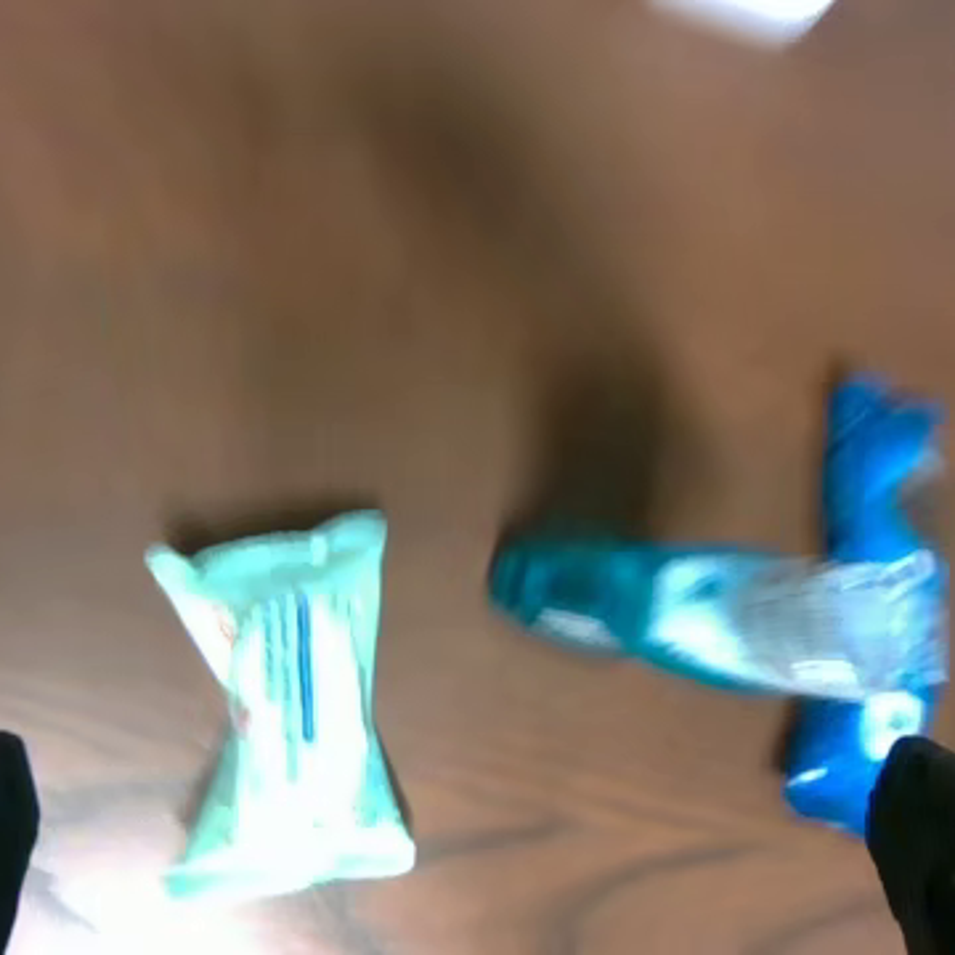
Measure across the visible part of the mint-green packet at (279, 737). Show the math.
Physical size ≈ 12.7 cm
Opposite edges: (263, 536), (292, 890)
Apparent size = √((292 - 263)² + (890 - 536)²) = 355 px
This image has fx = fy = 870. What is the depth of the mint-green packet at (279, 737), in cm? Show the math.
Distance from the camera = focal length × physical size / apparent size = 870 × 12.7 / 355 = 31.1 cm
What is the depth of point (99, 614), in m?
0.308
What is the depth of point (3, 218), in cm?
31.0
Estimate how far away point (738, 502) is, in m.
0.380
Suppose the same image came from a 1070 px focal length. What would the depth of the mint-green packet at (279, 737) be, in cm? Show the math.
Distance from the camera = focal length × physical size / apparent size = 1070 × 12.7 / 355 = 38.3 cm
